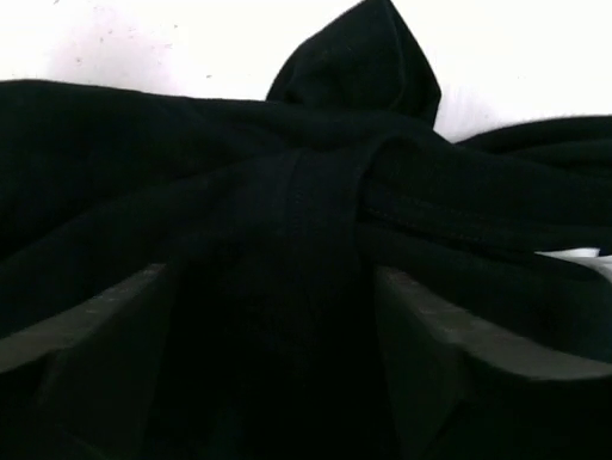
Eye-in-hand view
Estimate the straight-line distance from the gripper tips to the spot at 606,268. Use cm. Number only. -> 10.3
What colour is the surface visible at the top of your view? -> White
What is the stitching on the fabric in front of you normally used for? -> It holds pieces or folded edges of cloth together.
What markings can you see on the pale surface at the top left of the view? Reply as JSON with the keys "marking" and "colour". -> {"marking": "small scattered specks", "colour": "dark"}
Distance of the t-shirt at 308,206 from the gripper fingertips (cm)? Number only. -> 2.6
